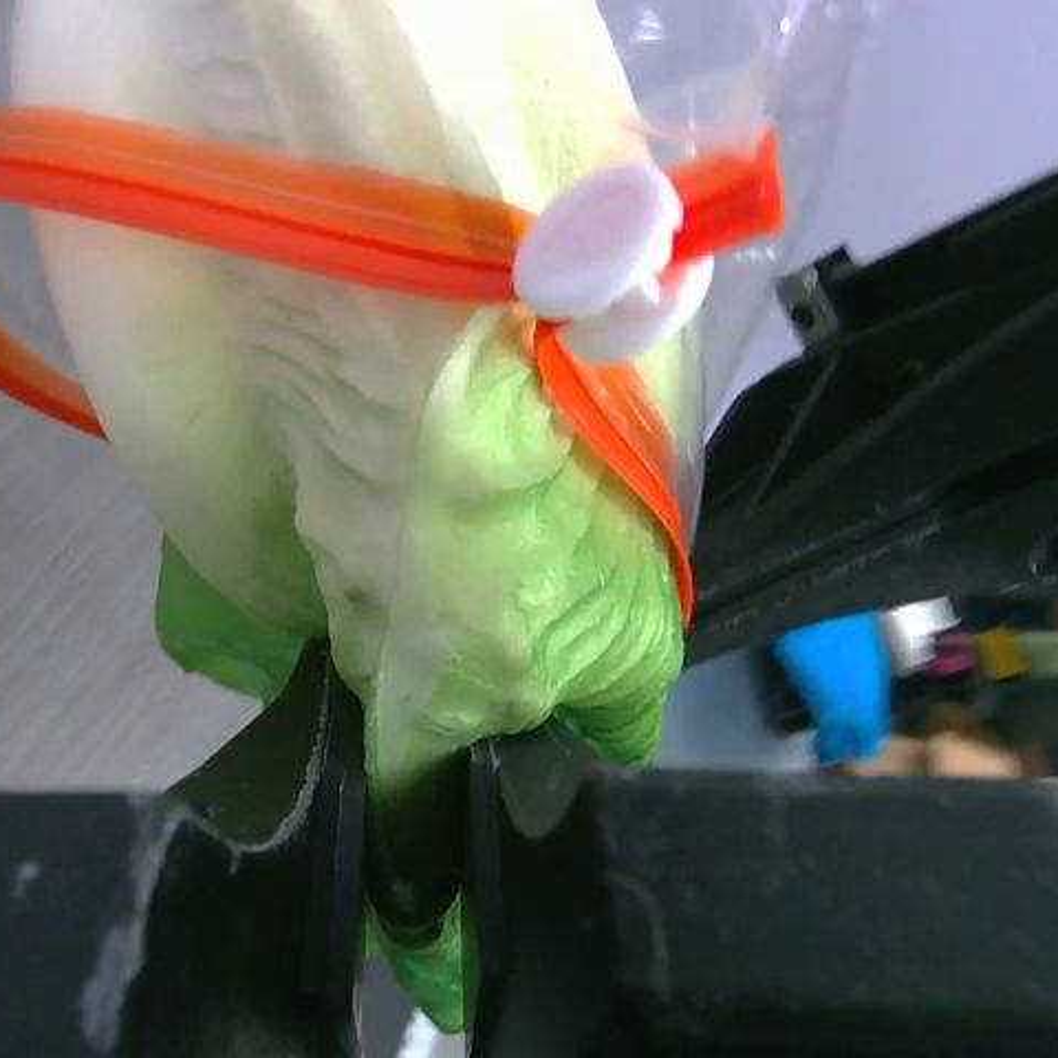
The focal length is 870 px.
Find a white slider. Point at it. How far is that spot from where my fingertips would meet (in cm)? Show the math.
Where the fingertips would meet: at (414, 640), depth: about 14.9 cm
White slider: at (596, 252), depth: about 7.8 cm
Forward = object depth - fingertip depth = 7.8 - 14.9 = -7.1 cm
Right of the fingertips: about 1.8 cm
Down from the fingertips: about -4.4 cm
Total distance = sqrt(forward^2 + right^2 + down^2) = sqrt((-7.1)^2 + 1.8^2 + (-4.4)^2) = 8.5 cm
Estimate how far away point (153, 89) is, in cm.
8.0
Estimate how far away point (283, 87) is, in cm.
7.8
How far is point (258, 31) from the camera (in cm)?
7.7
